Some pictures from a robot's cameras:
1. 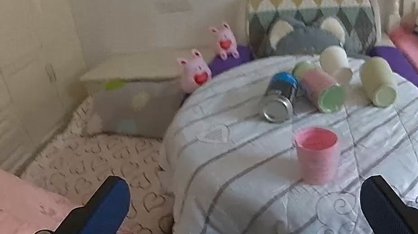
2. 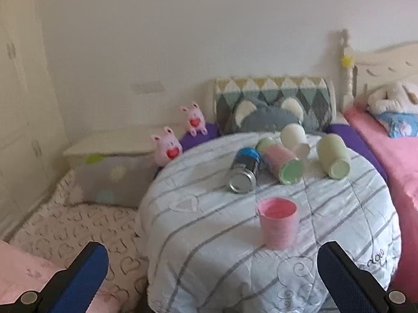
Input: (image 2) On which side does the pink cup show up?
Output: Right
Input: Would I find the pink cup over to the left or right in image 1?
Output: Right
